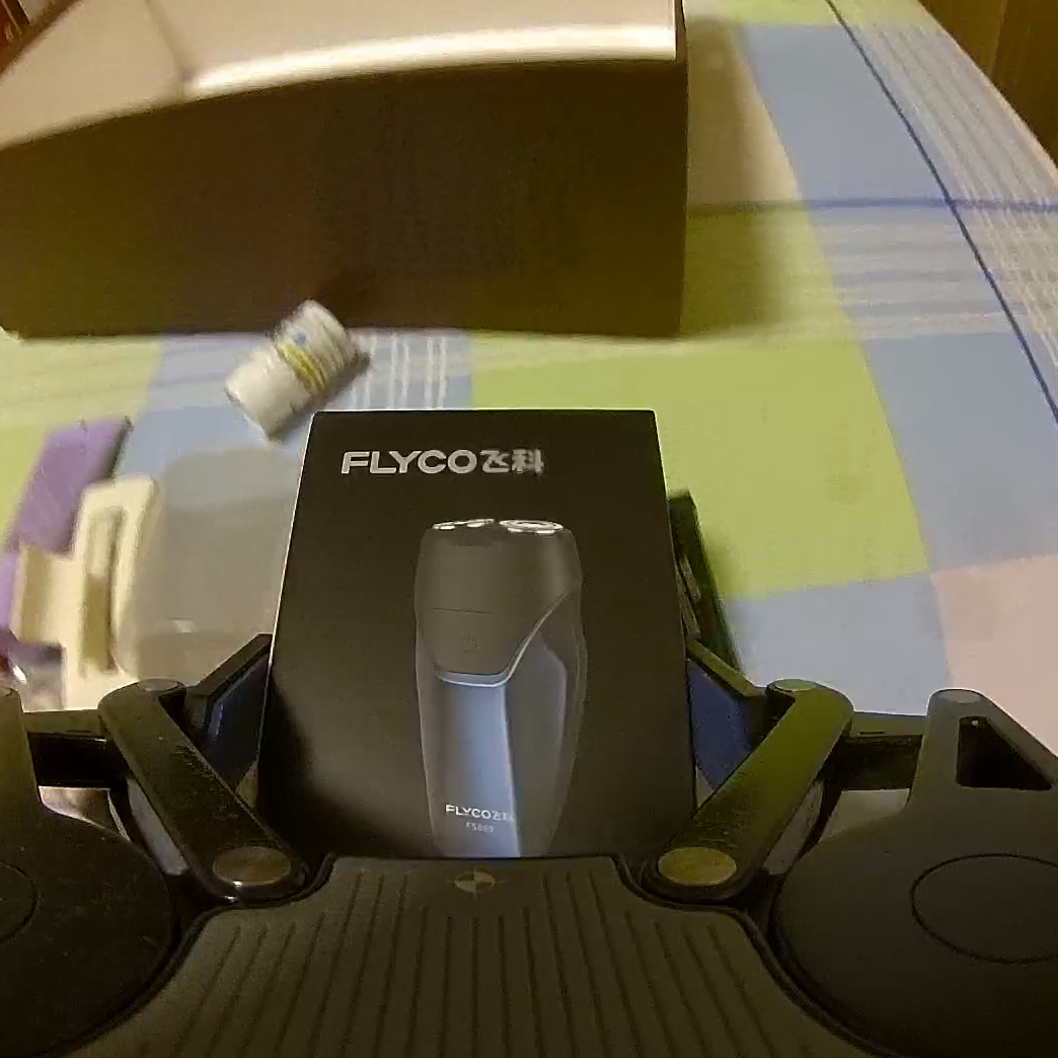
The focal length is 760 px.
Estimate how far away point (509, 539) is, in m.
0.131
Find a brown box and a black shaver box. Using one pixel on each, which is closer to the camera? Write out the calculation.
Brown box: pixel (399, 96), depth ≈ 19.4 cm
Black shaver box: pixel (477, 686), depth ≈ 11.6 cm
Compare the depths: 11.6 < 19.4
Answer: black shaver box
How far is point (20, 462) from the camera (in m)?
0.300
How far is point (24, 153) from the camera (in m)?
0.227
